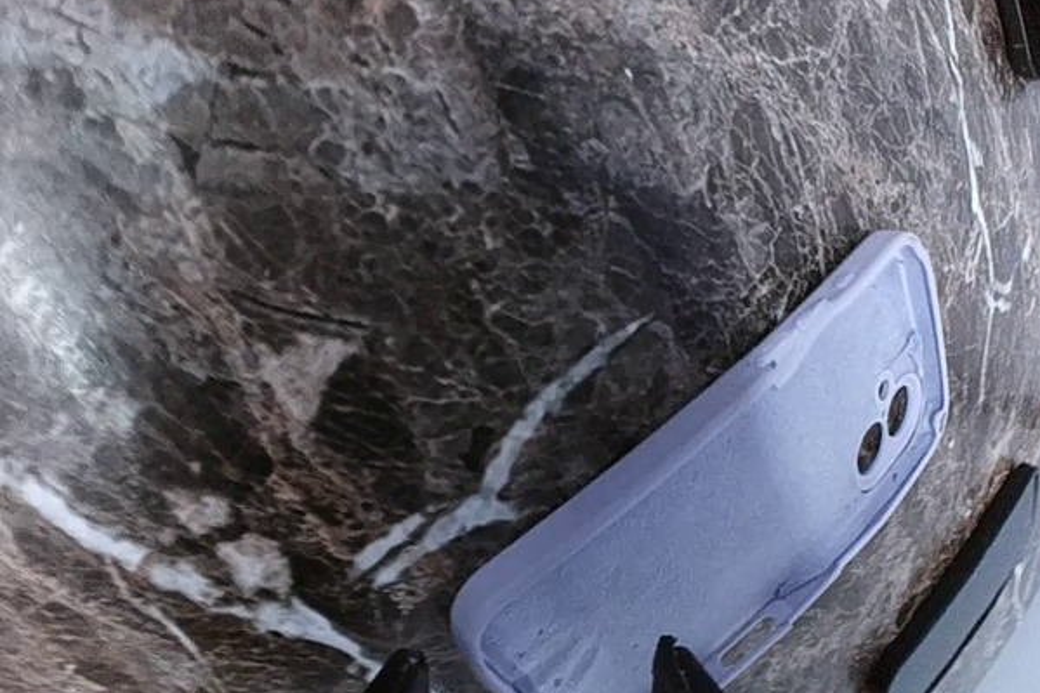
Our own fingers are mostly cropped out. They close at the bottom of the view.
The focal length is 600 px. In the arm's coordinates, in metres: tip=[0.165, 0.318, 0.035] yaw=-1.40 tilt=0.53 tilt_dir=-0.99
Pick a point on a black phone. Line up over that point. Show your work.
Black phone: pixel (952, 603)
Going straight down, the gripper lands at: (496, 620)
Error right in the picture ≈ 0.214 m
Error up in the picture ≈ -0.081 m, after correcting for the viewing angle (in raw pixels, the point is above the landing spot)
Picture right, in the arm's axes = (cos(yaw), sin(yaw)) = (cos(-1.40), sin(-1.40)) = (0.170, -0.985)
Picture up, in the arm's axes = (-sin(yaw), cos(yaw)) = (0.985, 0.170)
Move = error right * picture right + error up * picture up = 0.214 * (0.170, -0.985) + (-0.081) * (0.985, 0.170) = (-0.043, -0.225) m
Goal = tip + move = (0.165, 0.318) + (-0.043, -0.225) = (0.122, 0.093) m
Distance to move = sqrt((-0.043)^2 + (-0.225)^2) = 0.229 m
Lined up to begin with (within 0.02 m)? 0.229 >= 0.02, so no
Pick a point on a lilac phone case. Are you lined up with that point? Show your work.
Lilac phone case: pixel (730, 513)
Going straight down, the gripper lands at: (496, 620)
Error right in the picture ≈ 0.058 m
Error up in the picture ≈ 0.010 m
Picture right, in the arm's axes = (cos(yaw), sin(yaw)) = (cos(-1.40), sin(-1.40)) = (0.170, -0.985)
Picture up, in the arm's axes = (-sin(yaw), cos(yaw)) = (0.985, 0.170)
Move = error right * picture right + error up * picture up = 0.058 * (0.170, -0.985) + 0.010 * (0.985, 0.170) = (0.020, -0.055) m
Goal = tip + move = (0.165, 0.318) + (0.020, -0.055) = (0.185, 0.263) m
Distance to move = sqrt(0.020^2 + (-0.055)^2) = 0.059 m
Lined up (within 0.02 m)? 0.059 >= 0.02, so no
